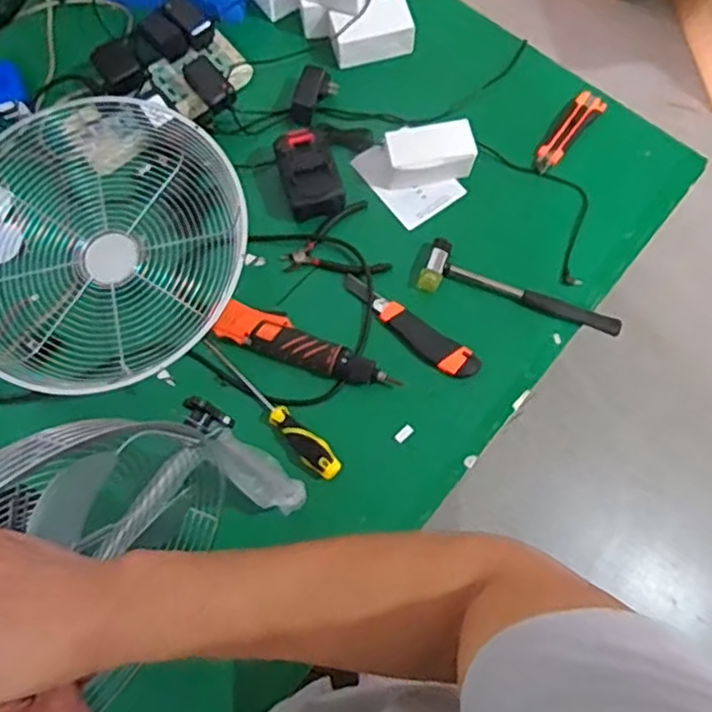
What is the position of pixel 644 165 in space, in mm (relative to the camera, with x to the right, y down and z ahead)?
(411, -271, 936)

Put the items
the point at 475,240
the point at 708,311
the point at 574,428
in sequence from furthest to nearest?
the point at 708,311, the point at 574,428, the point at 475,240

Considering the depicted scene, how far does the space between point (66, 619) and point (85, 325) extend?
57.7 centimetres

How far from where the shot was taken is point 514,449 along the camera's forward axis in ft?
4.946

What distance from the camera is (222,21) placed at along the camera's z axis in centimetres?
100.3

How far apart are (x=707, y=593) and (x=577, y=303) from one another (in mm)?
937

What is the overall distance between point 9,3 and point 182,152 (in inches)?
17.89

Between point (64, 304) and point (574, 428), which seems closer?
point (64, 304)

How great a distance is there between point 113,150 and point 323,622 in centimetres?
78.1

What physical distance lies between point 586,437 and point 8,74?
1.284 meters

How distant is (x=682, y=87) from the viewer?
1.838m

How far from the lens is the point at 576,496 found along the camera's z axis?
1448 millimetres

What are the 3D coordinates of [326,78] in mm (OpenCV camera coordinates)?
(-44, -406, 964)

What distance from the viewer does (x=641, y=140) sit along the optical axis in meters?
0.948

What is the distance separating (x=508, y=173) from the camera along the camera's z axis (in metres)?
0.924

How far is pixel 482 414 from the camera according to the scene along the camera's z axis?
0.826m

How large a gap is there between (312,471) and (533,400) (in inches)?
34.32

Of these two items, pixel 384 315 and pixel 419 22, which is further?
pixel 419 22

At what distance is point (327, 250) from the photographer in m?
0.899

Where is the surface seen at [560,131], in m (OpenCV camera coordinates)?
(0.293, -0.323, 0.944)

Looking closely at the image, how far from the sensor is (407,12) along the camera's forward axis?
950mm

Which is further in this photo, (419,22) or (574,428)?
(574,428)

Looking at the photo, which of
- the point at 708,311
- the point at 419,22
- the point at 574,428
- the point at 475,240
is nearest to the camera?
the point at 475,240
